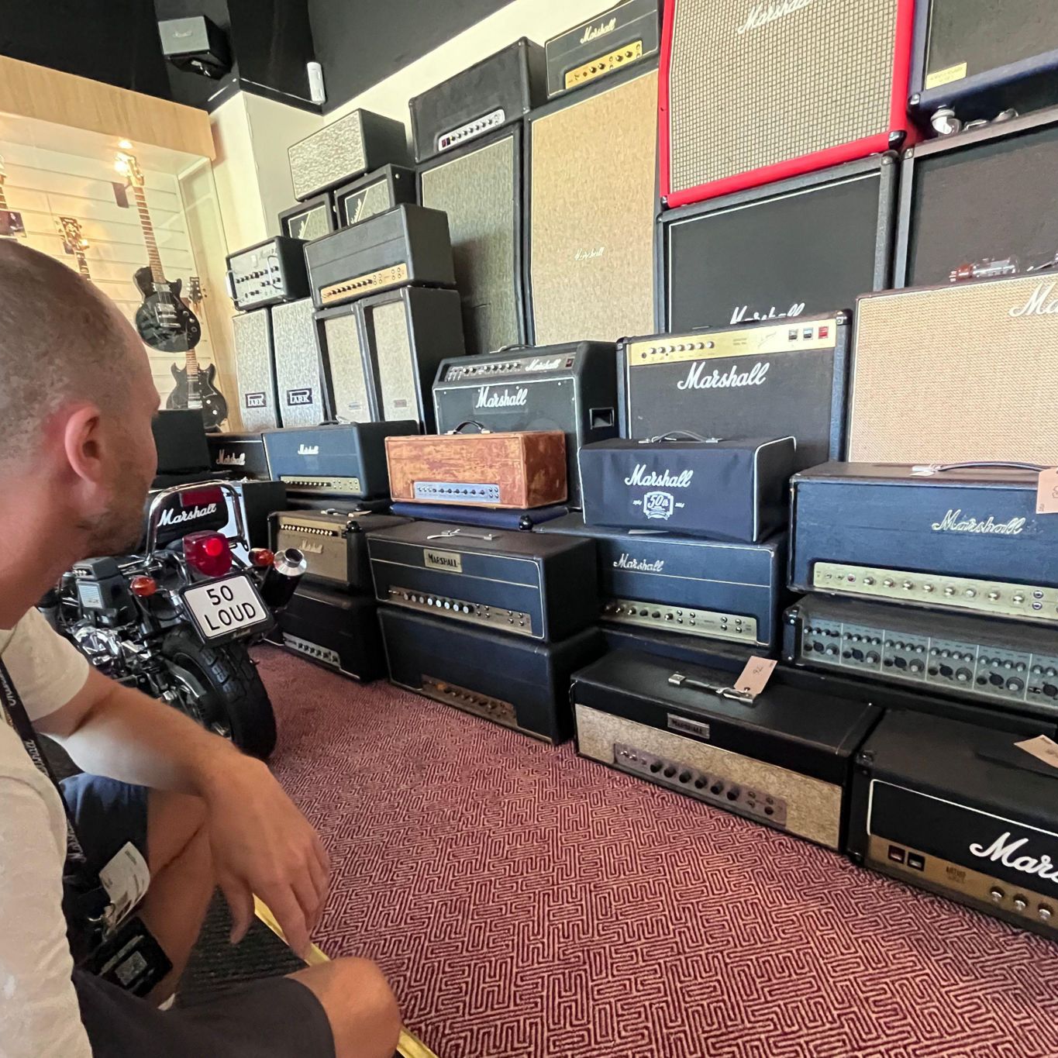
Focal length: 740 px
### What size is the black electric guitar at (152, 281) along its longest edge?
Approximately 95 cm

